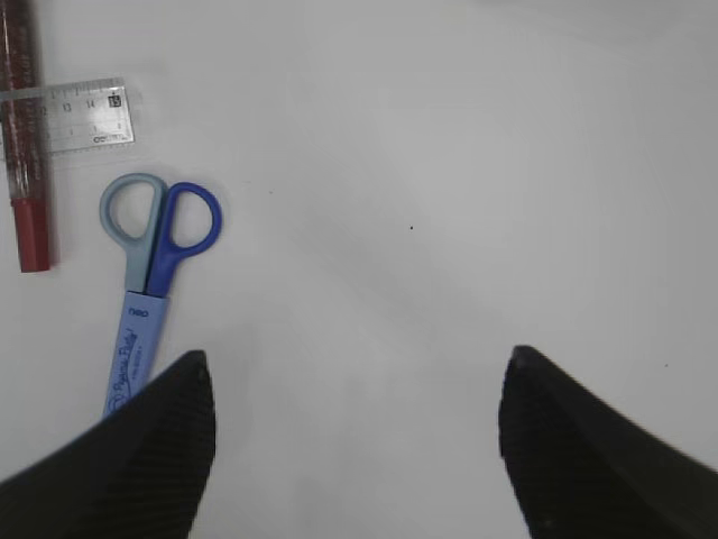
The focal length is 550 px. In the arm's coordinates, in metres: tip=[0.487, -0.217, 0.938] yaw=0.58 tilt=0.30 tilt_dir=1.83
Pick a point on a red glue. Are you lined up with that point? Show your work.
Red glue: at (20, 135)
Spot straight below the gripper: (320, 256)
Gap right in the image ~ -0.129 m
Gap up in the image ~ 0.057 m
Image right, in the arm's axes = (cos(yaw), sin(yaw)) = (cos(0.58), sin(0.58)) = (0.836, 0.548)
Image up, in the arm's axes = (-sin(yaw), cos(yaw)) = (-0.548, 0.836)
Move = gap right * image right + gap up * image up = -0.129 * (0.836, 0.548) + 0.057 * (-0.548, 0.836) = (-0.139, -0.023) m
Goal = tip + move = (0.487, -0.217) + (-0.139, -0.023) = (0.348, -0.240) m
Length of the move = sqrt((-0.139)**2 + (-0.023)**2) = 0.141 m
Lined up (within 0.02 m)? 0.141 >= 0.02, so no
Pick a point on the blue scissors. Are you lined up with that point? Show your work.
Blue scissors: at (156, 263)
Spot straight below the gripper: (320, 256)
Gap right in the image ~ -0.077 m
Gap up in the image ~ -0.001 m
Image right, in the arm's axes = (cos(yaw), sin(yaw)) = (cos(0.58), sin(0.58)) = (0.836, 0.548)
Image up, in the arm's axes = (-sin(yaw), cos(yaw)) = (-0.548, 0.836)
Move = gap right * image right + gap up * image up = -0.077 * (0.836, 0.548) + (-0.001) * (-0.548, 0.836) = (-0.064, -0.043) m
Goal = tip + move = (0.487, -0.217) + (-0.064, -0.043) = (0.423, -0.260) m
Length of the move = sqrt((-0.064)**2 + (-0.043)**2) = 0.077 m
Lined up (within 0.02 m)? 0.077 >= 0.02, so no
